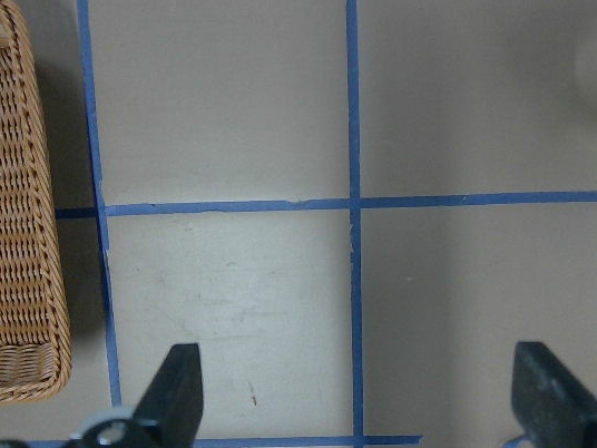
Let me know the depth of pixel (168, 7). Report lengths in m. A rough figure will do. 0.47 m, roughly.
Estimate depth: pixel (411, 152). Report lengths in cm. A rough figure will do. Roughly 47 cm.
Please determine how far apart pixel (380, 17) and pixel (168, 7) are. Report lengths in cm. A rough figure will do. Straight line: 19 cm.
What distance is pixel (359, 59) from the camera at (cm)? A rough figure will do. Estimated at 46 cm.
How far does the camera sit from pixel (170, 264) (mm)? Pixel (170, 264) sits about 487 mm away.
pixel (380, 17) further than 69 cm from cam no
